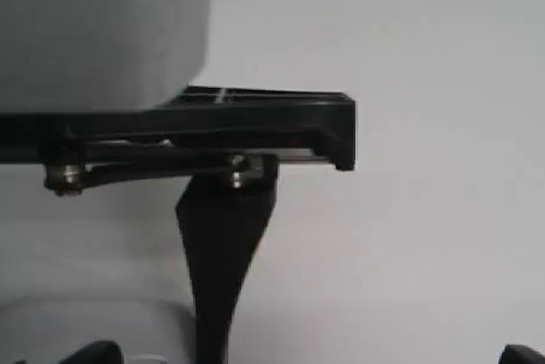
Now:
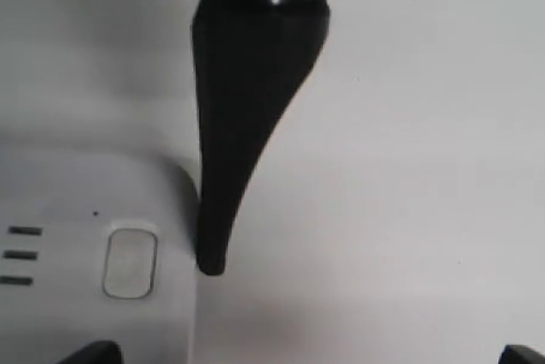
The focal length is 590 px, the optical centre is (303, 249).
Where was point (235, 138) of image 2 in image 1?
[218, 286]
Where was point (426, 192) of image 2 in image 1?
[398, 317]
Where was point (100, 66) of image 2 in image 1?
[127, 235]
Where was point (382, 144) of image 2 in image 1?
[358, 279]
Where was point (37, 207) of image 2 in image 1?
[73, 349]
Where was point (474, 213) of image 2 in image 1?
[442, 332]
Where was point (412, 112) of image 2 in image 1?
[382, 251]
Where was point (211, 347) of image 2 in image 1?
out of view
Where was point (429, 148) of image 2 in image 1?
[398, 280]
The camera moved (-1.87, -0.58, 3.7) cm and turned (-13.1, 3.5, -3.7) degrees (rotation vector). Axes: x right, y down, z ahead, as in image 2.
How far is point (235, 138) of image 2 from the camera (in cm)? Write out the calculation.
In image 1: (218, 286)
Lens distortion: small
Without the rotation = (218, 286) rotated by (13.1, -3.5, 3.7) degrees = (182, 143)
Shift in x = 182 - 235 = -53 px
Pixels from centre = 182 - 303 = -121 px
Depth = (focal length · move right - pixels from centre · move ahead) / shift = (590 · (-1.87) - (-121) · 3.7) / (-53) = (-1103.3 - (-447.7)) / (-53) = -655.6 / (-53) = 12.4 cm
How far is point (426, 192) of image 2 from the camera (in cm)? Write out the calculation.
In image 1: (398, 317)
Lens distortion: small
Without the rotation = (398, 317) rotated by (13.1, -3.5, 3.7) degrees = (361, 186)
Shift in x = 361 - 426 = -65 px
Pixels from centre = 361 - 303 = 58 px
Depth = (focal length · move right - pixels from centre · move ahead) / shift = (590 · (-1.87) - 58 · 3.7) / (-65) = (-1103.3 - 214.6) / (-65) = -1317.9 / (-65) = 20.3 cm
